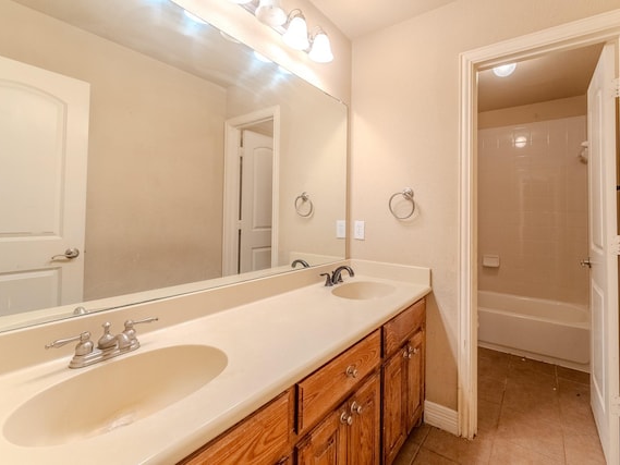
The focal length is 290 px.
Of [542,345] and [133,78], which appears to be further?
[542,345]

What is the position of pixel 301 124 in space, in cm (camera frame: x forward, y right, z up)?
(180, -5, 66)

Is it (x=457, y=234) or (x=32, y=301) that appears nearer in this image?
(x=32, y=301)

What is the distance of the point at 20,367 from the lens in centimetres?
79

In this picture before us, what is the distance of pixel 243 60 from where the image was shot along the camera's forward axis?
4.61 feet

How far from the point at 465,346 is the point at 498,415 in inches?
23.1

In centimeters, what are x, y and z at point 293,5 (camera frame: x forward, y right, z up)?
(155, -8, 119)

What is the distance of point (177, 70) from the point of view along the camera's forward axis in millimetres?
1219

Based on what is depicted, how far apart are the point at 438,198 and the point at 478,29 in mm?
894

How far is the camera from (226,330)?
1.04 meters

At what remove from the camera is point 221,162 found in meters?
1.37

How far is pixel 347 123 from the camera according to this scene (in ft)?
6.49

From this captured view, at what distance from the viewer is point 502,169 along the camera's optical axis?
3032 millimetres

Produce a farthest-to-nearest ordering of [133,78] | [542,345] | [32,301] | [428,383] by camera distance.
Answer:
1. [542,345]
2. [428,383]
3. [133,78]
4. [32,301]

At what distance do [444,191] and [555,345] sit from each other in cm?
178

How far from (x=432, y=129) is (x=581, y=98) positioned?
2.16 metres

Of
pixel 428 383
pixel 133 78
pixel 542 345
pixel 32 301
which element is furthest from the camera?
pixel 542 345

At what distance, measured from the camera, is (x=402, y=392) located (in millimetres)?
1380

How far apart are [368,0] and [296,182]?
1071 millimetres

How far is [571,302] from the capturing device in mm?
2662

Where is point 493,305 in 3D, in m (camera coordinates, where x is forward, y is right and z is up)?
(3.02, 1.94, -0.77)

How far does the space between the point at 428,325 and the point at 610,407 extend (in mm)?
838

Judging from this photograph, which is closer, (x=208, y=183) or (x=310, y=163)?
(x=208, y=183)
